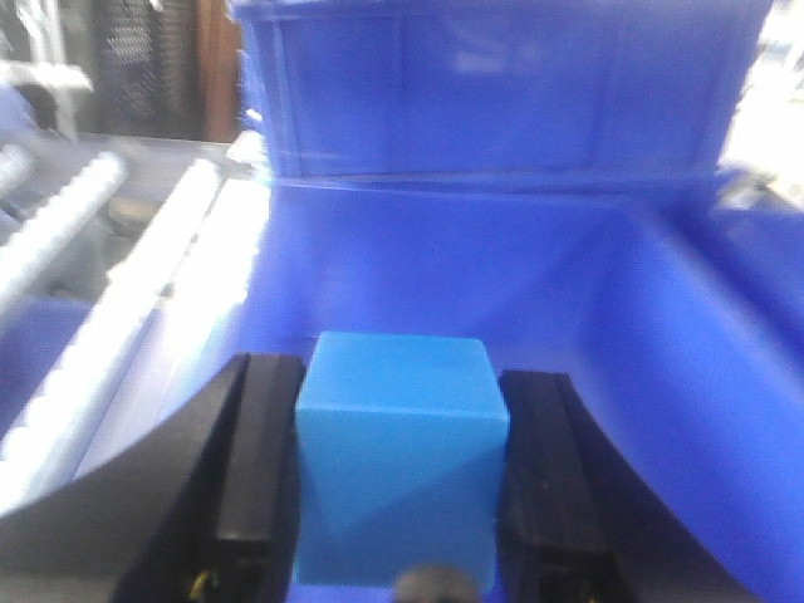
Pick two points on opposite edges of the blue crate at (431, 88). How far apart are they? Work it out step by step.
Real size ≈ 43.4 cm
Edge pixels: (258, 88), (740, 88)
Apparent size = 740 - 258 = 482 px
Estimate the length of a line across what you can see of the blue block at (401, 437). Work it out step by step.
Real size ≈ 4.5 cm
Edge pixels: (396, 575), (405, 335)
Apparent size = √((405 - 396)² + (575 - 335)²) = 240 px
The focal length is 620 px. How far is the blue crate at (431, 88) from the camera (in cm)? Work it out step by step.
Depth = focal length × real size / apparent size = 620 × 43.4 / 482 = 55.8 cm
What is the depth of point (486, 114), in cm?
56.6
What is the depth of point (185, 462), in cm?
8.1
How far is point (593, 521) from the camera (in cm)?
7.9
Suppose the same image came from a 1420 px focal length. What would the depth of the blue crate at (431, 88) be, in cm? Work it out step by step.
Depth = focal length × real size / apparent size = 1420 × 43.4 / 482 = 127.9 cm
